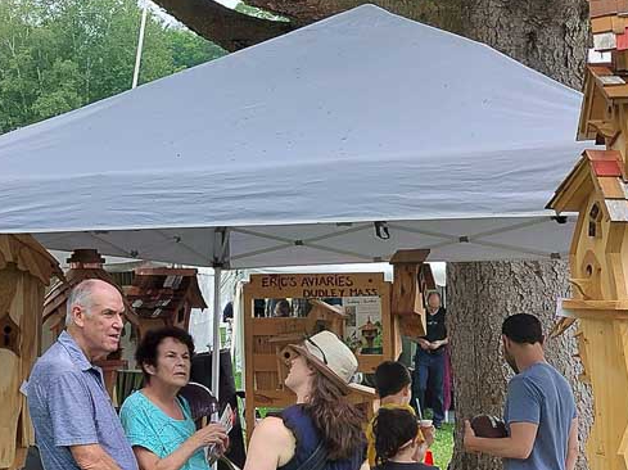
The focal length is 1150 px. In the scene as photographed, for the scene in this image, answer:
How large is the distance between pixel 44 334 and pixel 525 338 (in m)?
2.50

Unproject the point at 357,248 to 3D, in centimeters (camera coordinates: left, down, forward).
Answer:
(-25, 8, 687)

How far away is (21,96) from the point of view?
51.9m

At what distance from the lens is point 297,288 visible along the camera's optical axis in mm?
5670

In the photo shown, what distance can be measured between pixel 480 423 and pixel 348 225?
6.10ft

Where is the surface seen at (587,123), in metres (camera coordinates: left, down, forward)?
(-0.71, -0.29, 3.20)

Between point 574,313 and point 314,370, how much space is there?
2.44 ft

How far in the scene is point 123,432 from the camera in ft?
11.9

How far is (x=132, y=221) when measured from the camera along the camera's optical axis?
3.77 meters

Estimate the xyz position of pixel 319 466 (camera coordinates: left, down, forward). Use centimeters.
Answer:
(-1, 66, 327)

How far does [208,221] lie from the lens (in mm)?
3699

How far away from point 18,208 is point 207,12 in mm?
4078

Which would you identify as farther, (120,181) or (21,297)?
(21,297)

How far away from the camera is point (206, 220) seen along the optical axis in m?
3.72

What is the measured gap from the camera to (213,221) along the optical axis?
370 cm

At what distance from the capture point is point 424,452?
476 centimetres

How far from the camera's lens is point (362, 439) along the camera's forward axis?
3.33 meters

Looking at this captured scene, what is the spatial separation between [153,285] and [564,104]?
2302mm

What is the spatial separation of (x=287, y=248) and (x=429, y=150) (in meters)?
3.56

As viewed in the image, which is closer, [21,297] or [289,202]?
[289,202]
